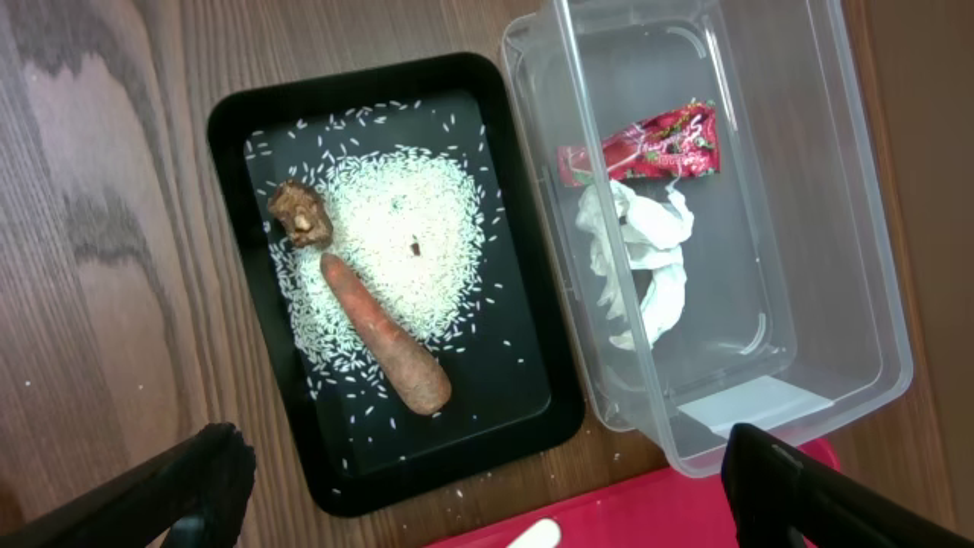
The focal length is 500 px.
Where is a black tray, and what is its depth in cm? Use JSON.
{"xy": [515, 410], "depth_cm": 37.2}
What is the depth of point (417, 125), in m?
0.357
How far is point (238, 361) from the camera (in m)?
0.333
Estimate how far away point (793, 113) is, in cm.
36.4
